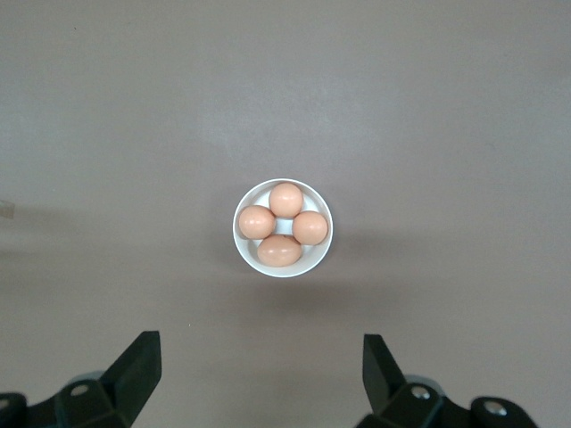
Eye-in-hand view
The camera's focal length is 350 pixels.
fingertip centering move for the bowl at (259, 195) ... Left by 22 millimeters and up by 53 millimeters.
the bowl approach depth from the gripper tips ... 277 millimeters.
end effector to the egg at (278, 250) axial ... 256 millimeters.
